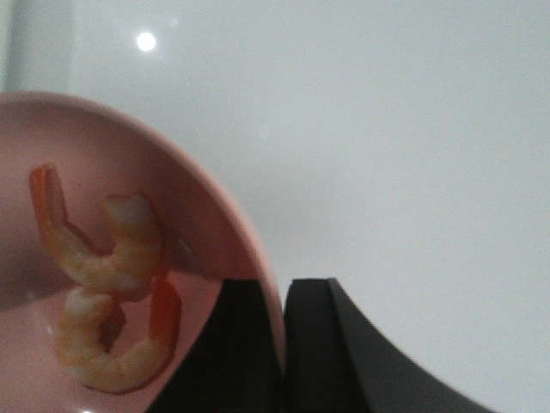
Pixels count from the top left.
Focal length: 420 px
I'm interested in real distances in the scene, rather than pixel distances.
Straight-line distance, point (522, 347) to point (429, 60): 19.9 centimetres.
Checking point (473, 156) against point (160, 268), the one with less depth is point (160, 268).
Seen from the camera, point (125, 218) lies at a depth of 15.7 centimetres.
